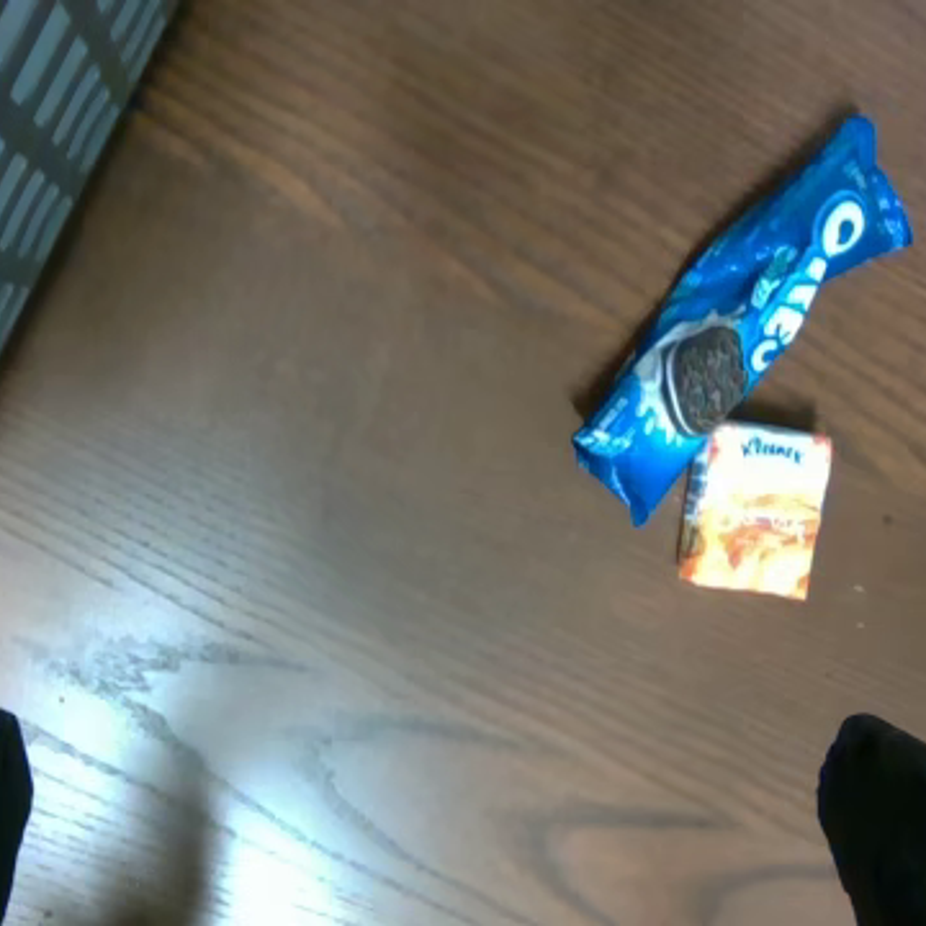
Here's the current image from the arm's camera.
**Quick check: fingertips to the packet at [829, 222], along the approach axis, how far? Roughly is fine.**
It's 28 centimeters.

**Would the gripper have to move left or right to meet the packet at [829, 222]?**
Easy: right.

